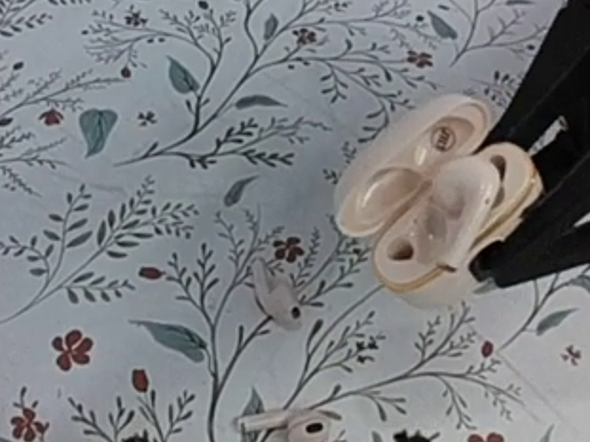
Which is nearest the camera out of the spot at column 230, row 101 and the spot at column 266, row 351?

The spot at column 266, row 351

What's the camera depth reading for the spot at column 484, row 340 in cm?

Approximately 27.9 cm

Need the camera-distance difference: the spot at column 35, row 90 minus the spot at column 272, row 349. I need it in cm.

Approximately 6.0 cm

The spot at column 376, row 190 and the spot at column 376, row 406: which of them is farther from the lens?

The spot at column 376, row 406

